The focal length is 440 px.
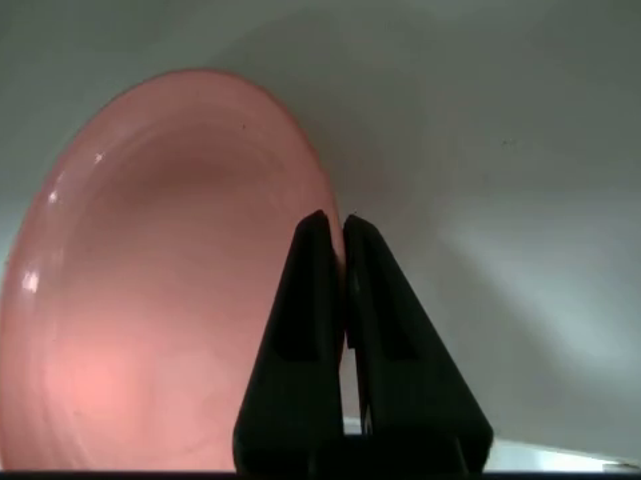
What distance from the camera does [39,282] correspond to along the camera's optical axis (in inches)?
7.04

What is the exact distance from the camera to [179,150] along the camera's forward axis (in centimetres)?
16.5

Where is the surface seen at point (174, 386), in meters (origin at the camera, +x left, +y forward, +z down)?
(0.055, 0.162, 0.055)

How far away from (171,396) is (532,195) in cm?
14.3

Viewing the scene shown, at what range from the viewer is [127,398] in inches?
6.61

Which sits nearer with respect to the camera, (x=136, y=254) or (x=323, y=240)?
(x=323, y=240)

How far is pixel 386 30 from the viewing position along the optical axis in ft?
0.557

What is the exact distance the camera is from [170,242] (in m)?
0.170

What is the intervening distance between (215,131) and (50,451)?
140 millimetres

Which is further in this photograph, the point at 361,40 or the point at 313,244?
the point at 361,40

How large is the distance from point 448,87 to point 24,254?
7.12 inches

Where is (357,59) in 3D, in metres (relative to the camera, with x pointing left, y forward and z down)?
(-0.014, 0.170, -0.070)

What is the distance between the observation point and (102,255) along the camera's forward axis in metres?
0.177

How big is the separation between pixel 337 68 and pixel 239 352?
114 millimetres

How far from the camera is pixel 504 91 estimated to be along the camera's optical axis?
148mm

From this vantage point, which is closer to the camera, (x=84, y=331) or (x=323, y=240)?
(x=323, y=240)

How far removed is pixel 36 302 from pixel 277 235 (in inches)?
4.37

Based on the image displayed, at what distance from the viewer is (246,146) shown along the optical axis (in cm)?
15.3

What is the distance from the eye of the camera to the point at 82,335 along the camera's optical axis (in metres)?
0.176

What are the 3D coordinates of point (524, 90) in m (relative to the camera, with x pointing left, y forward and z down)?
(-0.067, 0.146, -0.050)

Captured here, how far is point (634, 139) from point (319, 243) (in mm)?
100
